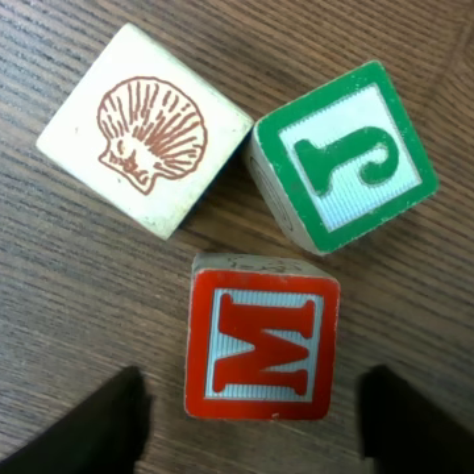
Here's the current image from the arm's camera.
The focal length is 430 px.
Q: Ranked by vertical place in the image, with rank 1 nearest the top edge, which of the green cube near (340, 166) or the red-and-white neighbour cube near (263, 307) has the higher-numbered rank?
A: the red-and-white neighbour cube
Q: To crop the green cube near (340, 166) out of this picture while leaving the red-and-white neighbour cube near (263, 307) in, which edge, left or right, should the crop come from?
A: right
Q: Cropping in from just one edge, from which edge, top or bottom, would the red-and-white neighbour cube near (263, 307) survive longer than the green cube near (340, 166)?
A: top
Q: Which side edge of the image is the red-and-white neighbour cube near (263, 307) not nearer to than the green cube near (340, 166), right or left?
A: right
